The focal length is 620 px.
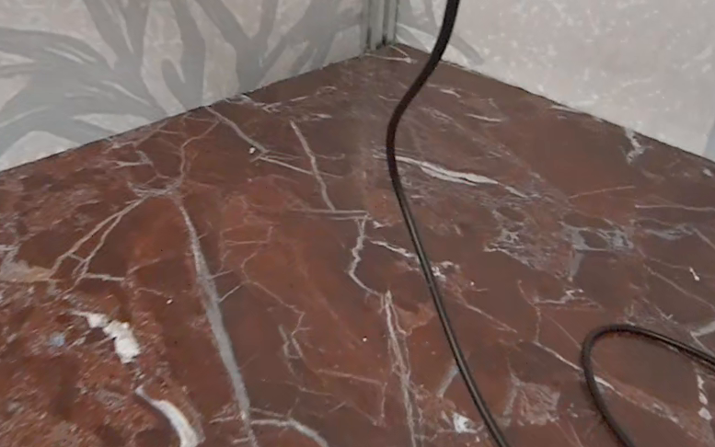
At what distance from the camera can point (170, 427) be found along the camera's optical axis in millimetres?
309

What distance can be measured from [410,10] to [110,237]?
50.2 cm

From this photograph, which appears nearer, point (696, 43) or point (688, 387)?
point (688, 387)

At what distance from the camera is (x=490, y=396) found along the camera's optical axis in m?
0.34

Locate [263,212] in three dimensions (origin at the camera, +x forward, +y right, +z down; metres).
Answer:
(0.454, -0.072, -0.009)

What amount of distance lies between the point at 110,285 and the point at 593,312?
0.29 m

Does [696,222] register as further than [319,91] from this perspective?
No

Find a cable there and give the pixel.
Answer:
(421, 251)

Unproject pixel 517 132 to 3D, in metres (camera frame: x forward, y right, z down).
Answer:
(0.578, 0.139, -0.079)

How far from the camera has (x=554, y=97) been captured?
0.68 meters

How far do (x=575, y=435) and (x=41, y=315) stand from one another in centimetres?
29.2

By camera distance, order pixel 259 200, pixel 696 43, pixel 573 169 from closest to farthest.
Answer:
pixel 259 200
pixel 573 169
pixel 696 43

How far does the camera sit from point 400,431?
0.32 meters

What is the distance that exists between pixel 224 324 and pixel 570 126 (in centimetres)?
38.0

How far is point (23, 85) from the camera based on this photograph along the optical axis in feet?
1.73

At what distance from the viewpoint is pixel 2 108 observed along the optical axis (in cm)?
52.4

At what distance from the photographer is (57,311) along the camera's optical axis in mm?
360

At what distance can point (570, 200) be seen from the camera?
494 mm
